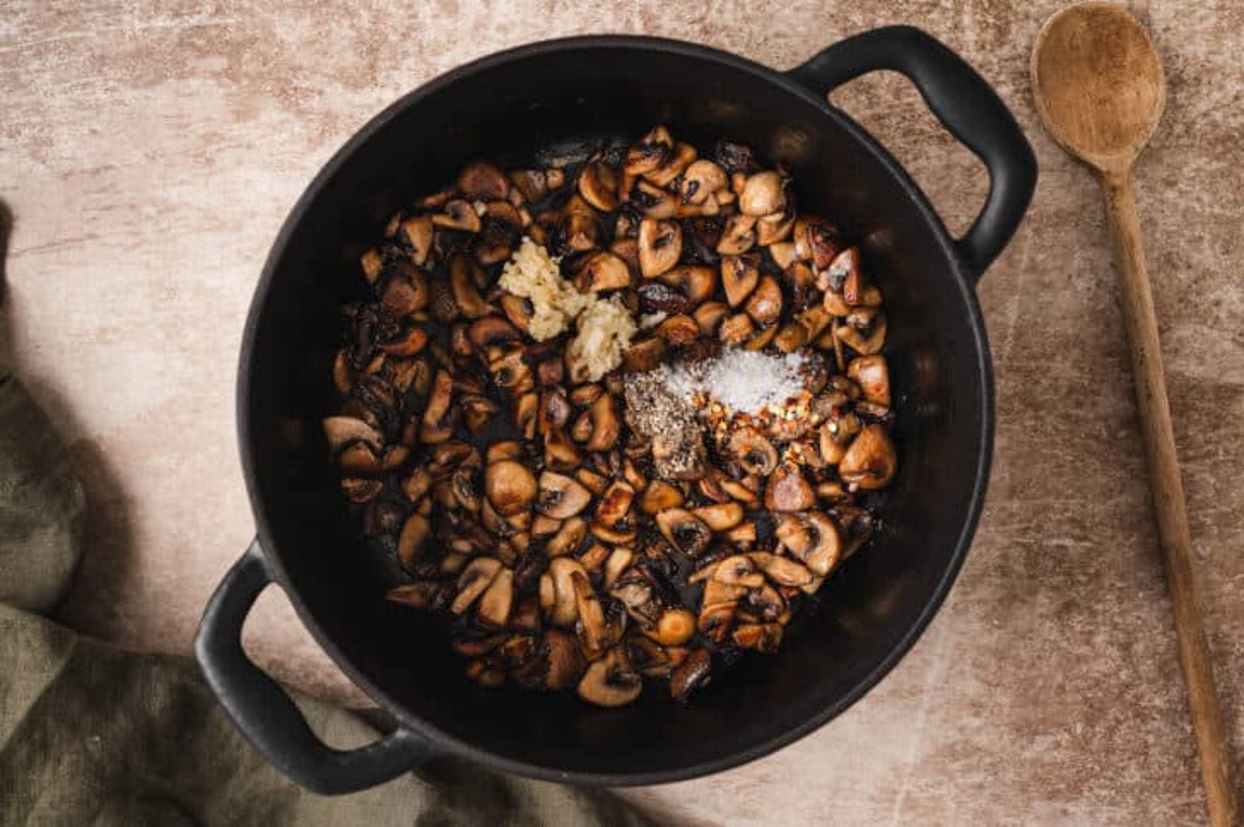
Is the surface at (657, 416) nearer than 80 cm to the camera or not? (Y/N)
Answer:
Y.
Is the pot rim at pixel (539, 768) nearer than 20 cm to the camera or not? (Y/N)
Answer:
N.
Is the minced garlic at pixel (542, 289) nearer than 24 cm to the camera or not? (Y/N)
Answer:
N.
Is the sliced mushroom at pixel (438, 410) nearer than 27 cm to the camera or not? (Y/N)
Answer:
N.
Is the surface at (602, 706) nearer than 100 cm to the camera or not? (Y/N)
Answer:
Y.
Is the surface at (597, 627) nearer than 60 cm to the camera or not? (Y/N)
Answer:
Y.
